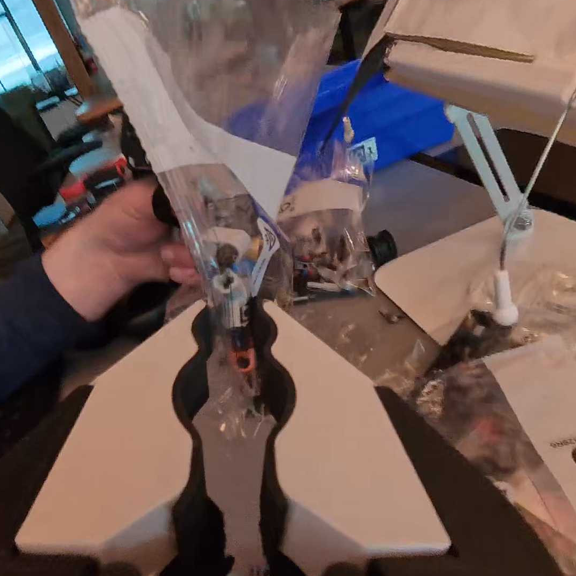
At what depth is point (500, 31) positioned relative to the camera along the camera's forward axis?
0.798ft

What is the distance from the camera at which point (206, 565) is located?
23.1 cm

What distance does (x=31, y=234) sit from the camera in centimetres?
125.1

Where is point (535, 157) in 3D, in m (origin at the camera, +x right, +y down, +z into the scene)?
(0.266, -0.137, 0.541)

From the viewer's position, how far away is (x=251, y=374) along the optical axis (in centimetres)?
14.1

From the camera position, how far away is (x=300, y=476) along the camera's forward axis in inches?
2.79

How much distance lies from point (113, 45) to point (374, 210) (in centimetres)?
46.9

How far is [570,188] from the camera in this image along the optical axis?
467 millimetres

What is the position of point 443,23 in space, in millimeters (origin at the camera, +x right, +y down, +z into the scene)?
(84, -148, 283)

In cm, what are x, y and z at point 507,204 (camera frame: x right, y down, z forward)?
(17.6, -6.4, 39.6)

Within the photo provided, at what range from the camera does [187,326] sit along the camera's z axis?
0.364 ft

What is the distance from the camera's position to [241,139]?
12.7cm

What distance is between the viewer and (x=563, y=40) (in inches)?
8.29
